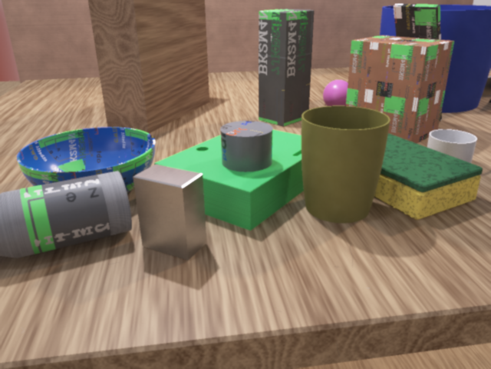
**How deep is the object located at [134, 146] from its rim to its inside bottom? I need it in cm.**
3.7

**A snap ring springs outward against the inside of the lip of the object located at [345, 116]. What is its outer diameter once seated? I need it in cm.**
6.2

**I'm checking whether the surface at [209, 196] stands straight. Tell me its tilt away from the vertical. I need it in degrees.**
0

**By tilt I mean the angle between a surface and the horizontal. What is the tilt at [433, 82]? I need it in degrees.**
90

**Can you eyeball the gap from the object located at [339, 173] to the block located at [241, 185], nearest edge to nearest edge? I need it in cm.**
0.8

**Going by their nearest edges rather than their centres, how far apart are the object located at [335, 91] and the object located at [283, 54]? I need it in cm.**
4.1

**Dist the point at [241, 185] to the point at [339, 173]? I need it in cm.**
7.1

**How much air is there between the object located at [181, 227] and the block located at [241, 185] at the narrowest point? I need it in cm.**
3.2

